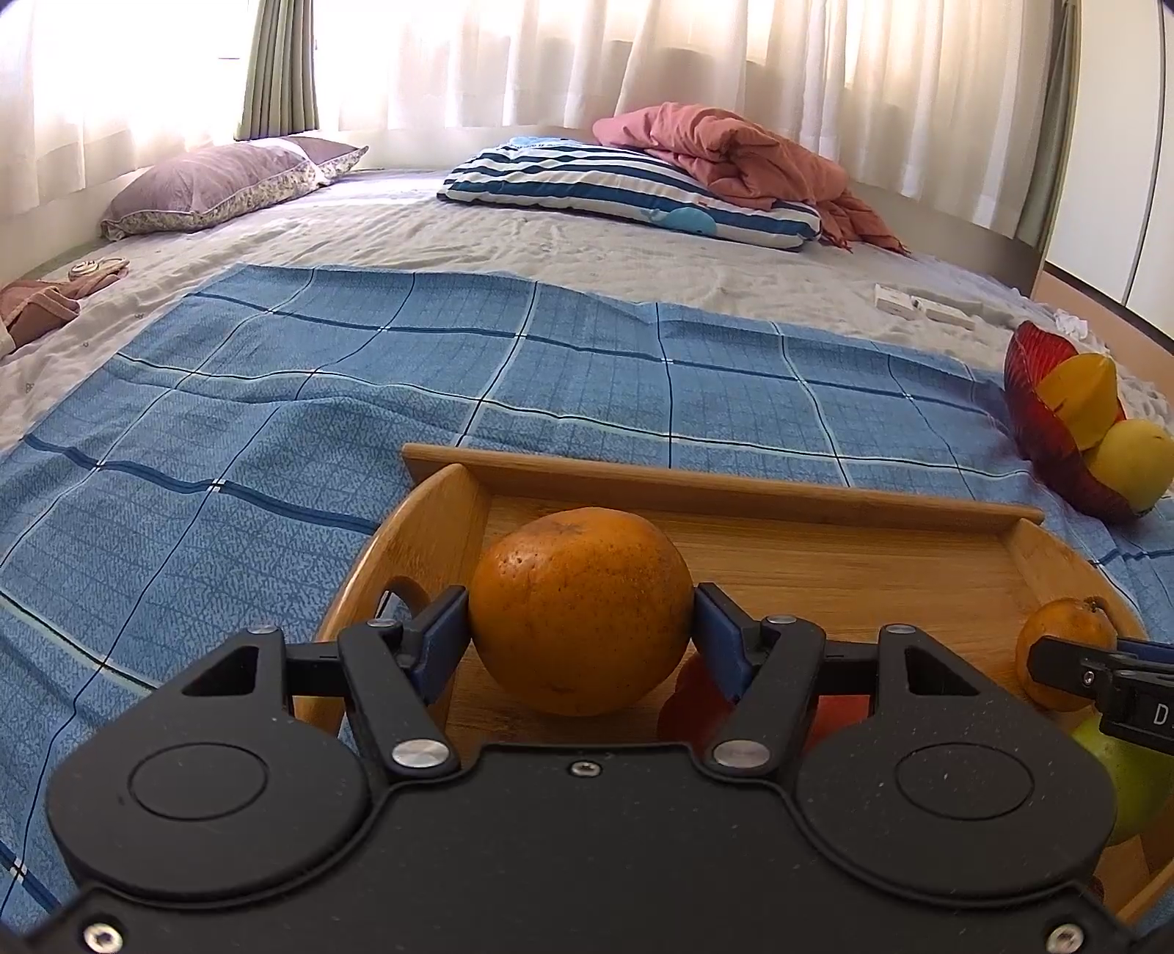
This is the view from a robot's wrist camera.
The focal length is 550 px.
> If this photo were flipped left to right, which half would the part of the purple pillow near <213, 184> appear in, left or right?
a. right
b. left
a
> If the camera pans left, will the blue cloth near <367, 412> drift toward the middle of the frame?
a. yes
b. no
a
